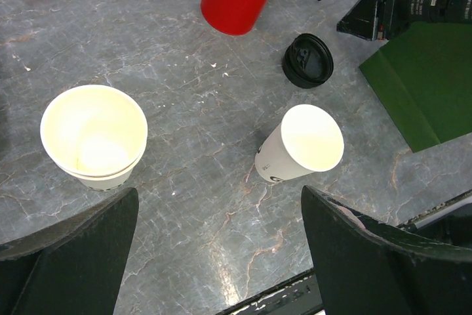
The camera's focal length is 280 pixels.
> Relative to the gripper, how far over to the left or right is the white paper cup located at (x=301, y=149)? Use meters.
Right by 0.100 m.
> Which way to the black lid located at (x=307, y=62) from the tool tip, left or right?
Right.
> With 0.6 m more along my pointing direction, would I still be short of the black lid located at (x=307, y=62)? True or false?
False.
